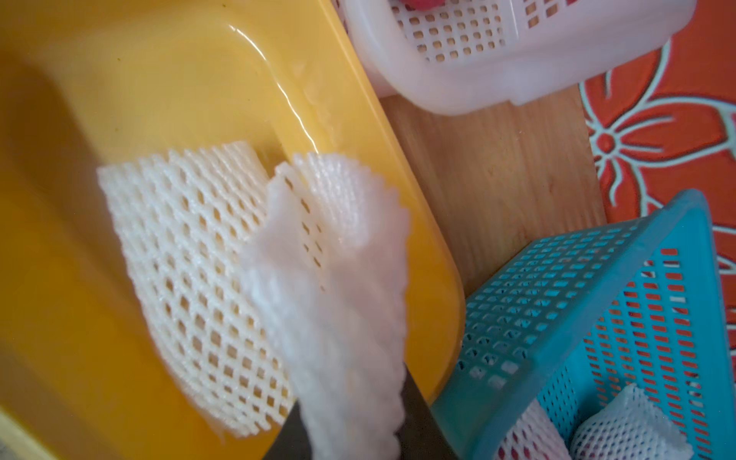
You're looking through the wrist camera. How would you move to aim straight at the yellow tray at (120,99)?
Left by 12.4 cm, then up by 8.2 cm
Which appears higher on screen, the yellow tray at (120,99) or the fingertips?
The yellow tray at (120,99)
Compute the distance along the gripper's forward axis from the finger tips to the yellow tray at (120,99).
8.0 cm
